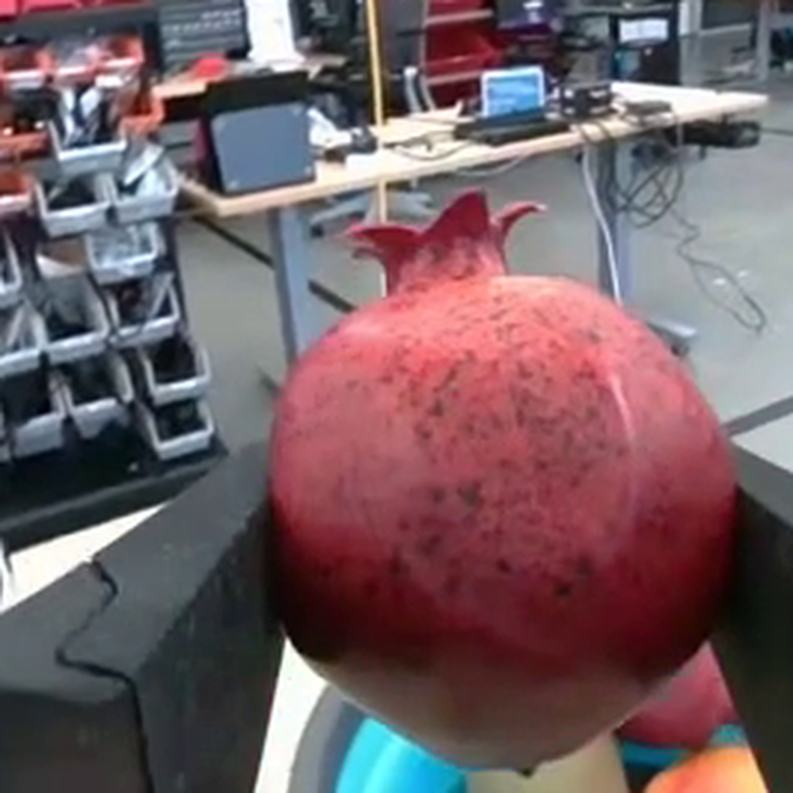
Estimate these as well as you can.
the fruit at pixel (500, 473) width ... 46mm
